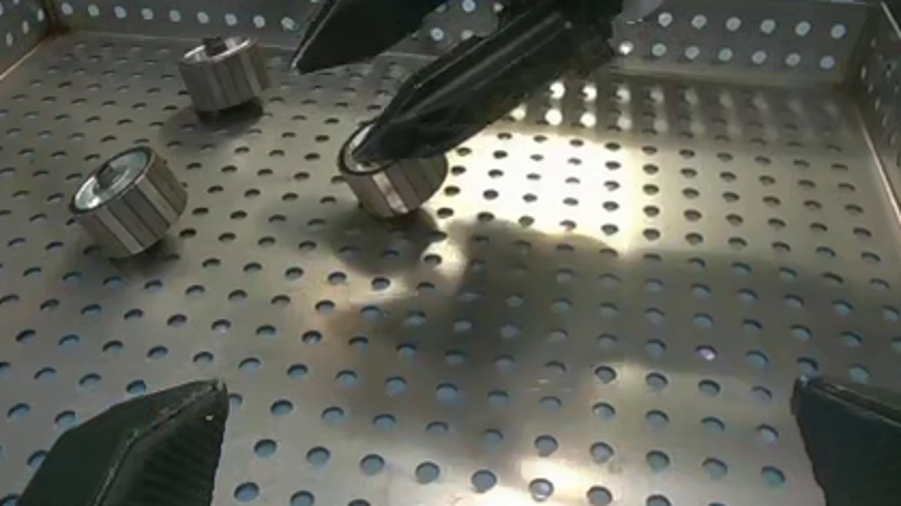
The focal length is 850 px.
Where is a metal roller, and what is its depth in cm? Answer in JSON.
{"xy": [129, 200], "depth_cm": 27.5}
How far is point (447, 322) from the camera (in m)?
0.270
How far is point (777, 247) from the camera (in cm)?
29.8
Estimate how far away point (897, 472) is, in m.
0.080
